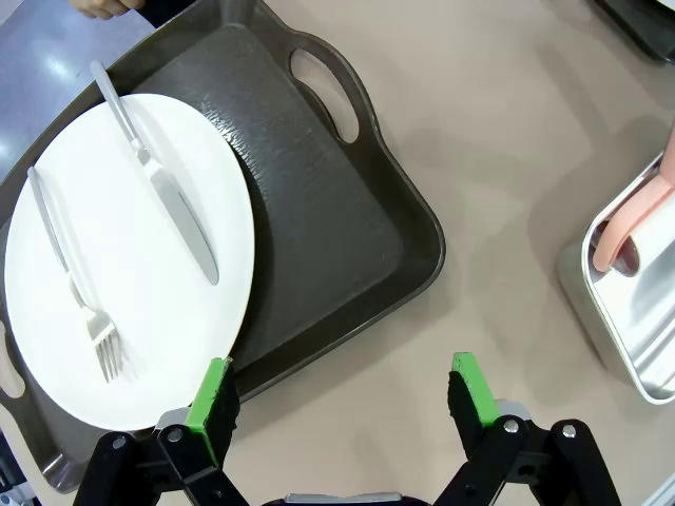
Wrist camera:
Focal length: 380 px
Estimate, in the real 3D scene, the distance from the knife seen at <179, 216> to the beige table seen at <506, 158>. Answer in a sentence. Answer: A straight line from the knife seen at <179, 216> to the beige table seen at <506, 158> would be 0.225m long.
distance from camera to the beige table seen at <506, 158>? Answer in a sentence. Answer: The beige table seen at <506, 158> appears at a camera distance of 0.240m.
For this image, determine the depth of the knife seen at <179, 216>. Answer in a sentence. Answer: Relative to the camera, the knife seen at <179, 216> sits at a depth of 0.240m.
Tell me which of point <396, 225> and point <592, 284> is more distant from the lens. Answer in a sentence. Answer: Of point <396, 225> and point <592, 284>, the one farther from the camera is point <396, 225>.
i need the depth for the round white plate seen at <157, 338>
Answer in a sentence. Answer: From the viewpoint of this photo, the round white plate seen at <157, 338> is 0.240m away.
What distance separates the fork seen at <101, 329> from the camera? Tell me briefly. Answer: The camera depth at the fork seen at <101, 329> is 0.248m.
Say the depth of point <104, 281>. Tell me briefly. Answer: In this image, the depth of point <104, 281> is roughly 0.251m.
